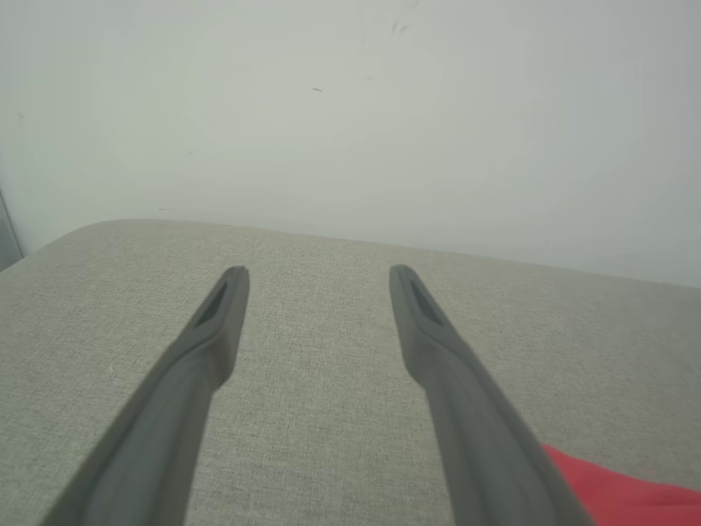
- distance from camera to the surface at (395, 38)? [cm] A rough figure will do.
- Looks like 49 cm.
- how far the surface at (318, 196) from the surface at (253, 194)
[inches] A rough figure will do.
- Around 5 in, point to point.
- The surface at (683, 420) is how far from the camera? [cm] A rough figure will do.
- 26 cm, roughly.
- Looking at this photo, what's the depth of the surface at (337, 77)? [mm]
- It's roughly 516 mm from the lens.
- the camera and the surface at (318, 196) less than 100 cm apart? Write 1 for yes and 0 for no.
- 1
